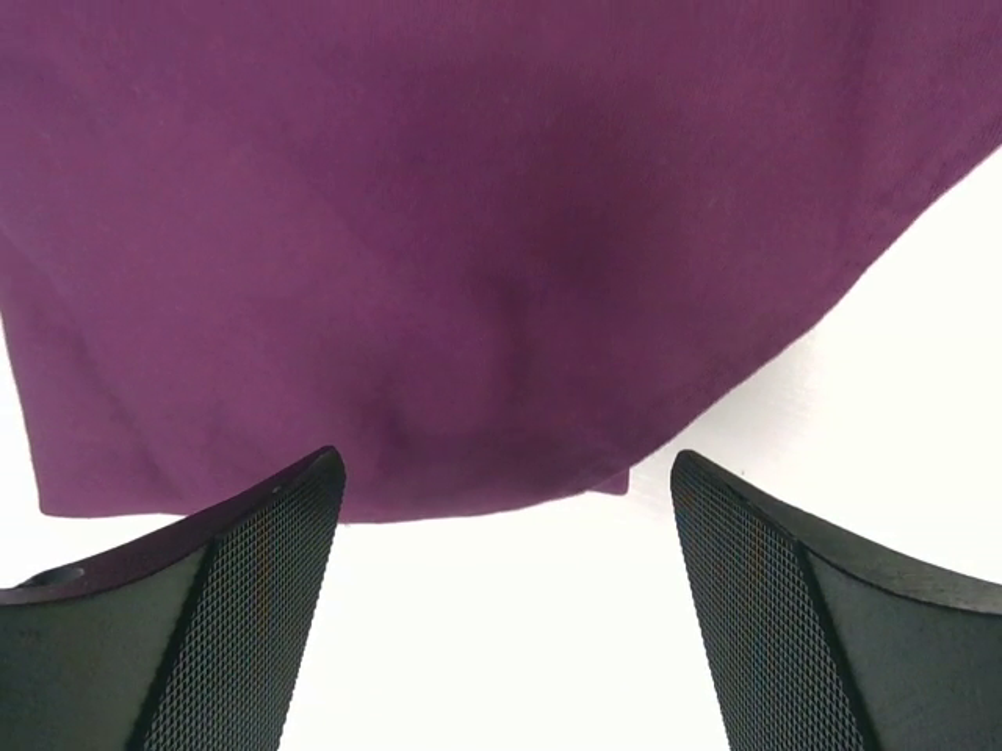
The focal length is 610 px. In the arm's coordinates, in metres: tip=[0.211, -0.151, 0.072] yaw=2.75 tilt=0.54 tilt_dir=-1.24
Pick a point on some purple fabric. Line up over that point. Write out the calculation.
Purple fabric: pixel (472, 243)
Spot straight below the gripper: (535, 424)
Error right in the image ≈ -0.016 m
Error up in the image ≈ 0.049 m
Image right, in the arm's axes = (cos(yaw), sin(yaw)) = (cos(2.75), sin(2.75)) = (-0.924, 0.382)
Image up, in the arm's axes = (-sin(yaw), cos(yaw)) = (-0.382, -0.924)
Move = error right · image right + error up · image up = -0.016 · (-0.924, 0.382) + 0.049 · (-0.382, -0.924) = (-0.004, -0.051) m
Goal = tip + move = (0.211, -0.151) + (-0.004, -0.051) = (0.207, -0.202) m
Distance to move = √((-0.004)² + (-0.051)²) = 0.051 m
Lined up before moving (within 0.02 m)? 0.051 ≥ 0.02, so no
